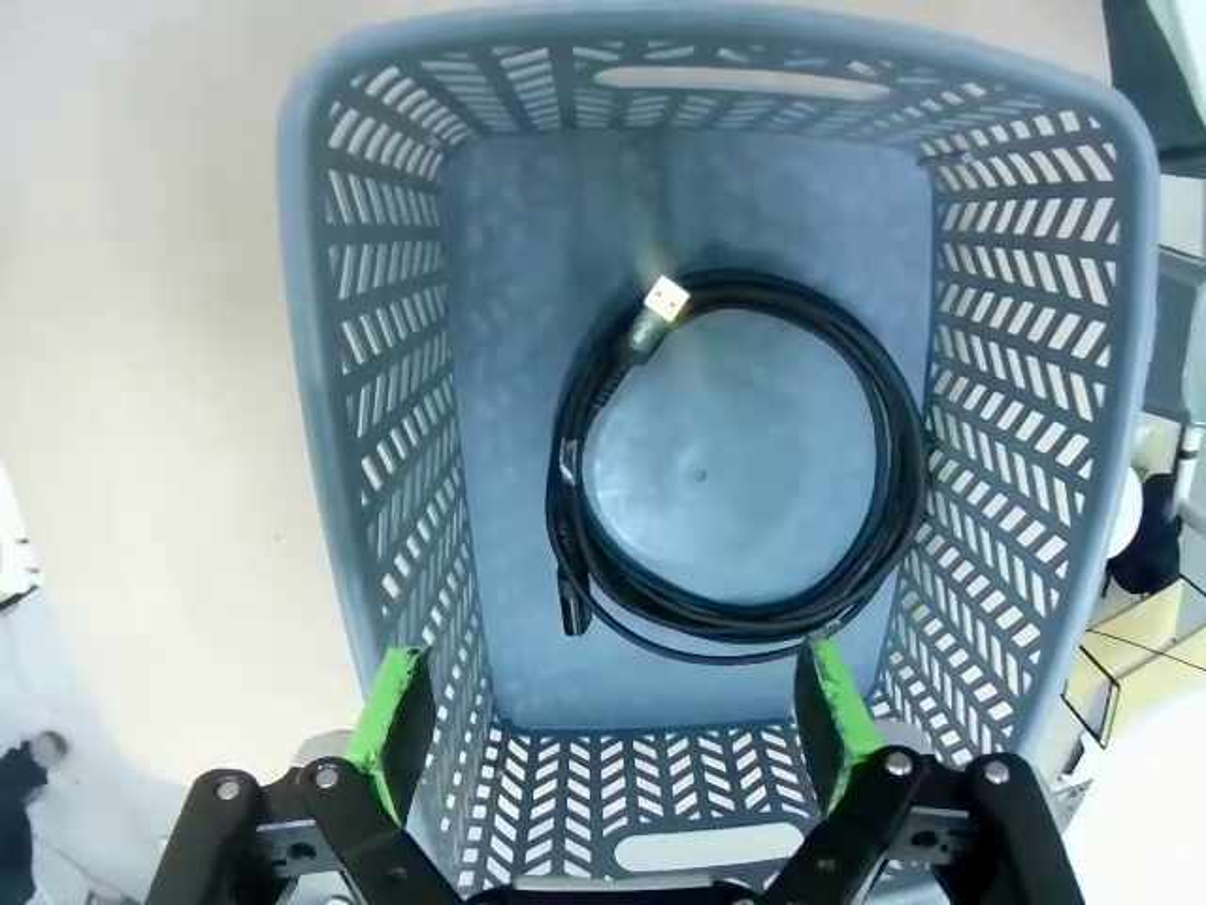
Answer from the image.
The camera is twenty-seven centimetres above the tabletop.
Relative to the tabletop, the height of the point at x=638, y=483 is zero centimetres.
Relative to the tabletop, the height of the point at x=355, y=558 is twelve centimetres.
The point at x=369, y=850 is twenty-two centimetres above the tabletop.
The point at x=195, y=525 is zero centimetres above the tabletop.
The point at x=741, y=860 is nine centimetres above the tabletop.
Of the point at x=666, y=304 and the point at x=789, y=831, the point at x=789, y=831 is higher.
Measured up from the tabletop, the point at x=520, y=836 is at seven centimetres.
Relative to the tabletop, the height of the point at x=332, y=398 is twelve centimetres.
